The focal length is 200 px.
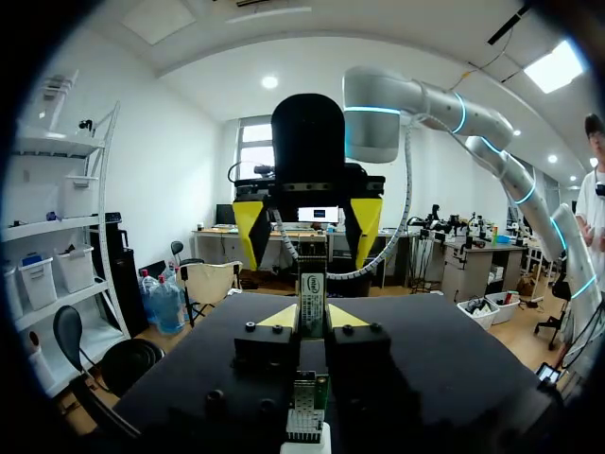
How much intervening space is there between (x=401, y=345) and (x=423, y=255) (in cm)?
227.1

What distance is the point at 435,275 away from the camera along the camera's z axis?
1.916 meters

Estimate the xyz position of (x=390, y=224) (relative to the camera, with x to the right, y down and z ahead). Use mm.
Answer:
(1176, -100, 2802)

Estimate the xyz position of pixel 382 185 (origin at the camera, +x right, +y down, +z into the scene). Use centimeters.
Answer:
(6.5, -4.2, 17.3)

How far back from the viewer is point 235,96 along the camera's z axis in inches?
82.56

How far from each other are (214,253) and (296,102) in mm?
3174

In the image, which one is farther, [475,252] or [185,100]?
[185,100]

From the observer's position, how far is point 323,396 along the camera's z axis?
0.112m

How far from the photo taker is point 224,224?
302.6 cm

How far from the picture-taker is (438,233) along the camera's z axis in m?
1.830

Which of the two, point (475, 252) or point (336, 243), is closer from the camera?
point (475, 252)

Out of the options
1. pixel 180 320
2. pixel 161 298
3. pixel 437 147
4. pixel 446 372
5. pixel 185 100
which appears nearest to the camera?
pixel 446 372

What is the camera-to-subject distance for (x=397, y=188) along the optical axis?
2.761 meters

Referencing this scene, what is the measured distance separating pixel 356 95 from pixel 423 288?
8.558ft

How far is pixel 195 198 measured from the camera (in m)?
2.490

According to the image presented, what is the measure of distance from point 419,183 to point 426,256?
1.188 m

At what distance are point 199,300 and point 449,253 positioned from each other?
222.4 cm

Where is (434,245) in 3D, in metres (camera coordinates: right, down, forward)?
(1.396, 0.161, 1.958)

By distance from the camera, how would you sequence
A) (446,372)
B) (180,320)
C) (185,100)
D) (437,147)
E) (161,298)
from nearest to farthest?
(446,372)
(161,298)
(180,320)
(185,100)
(437,147)

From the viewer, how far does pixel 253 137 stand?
3.036 meters

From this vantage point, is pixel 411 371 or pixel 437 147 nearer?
pixel 411 371

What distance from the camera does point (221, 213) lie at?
9.945ft

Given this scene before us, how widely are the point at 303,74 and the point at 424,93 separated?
2172mm
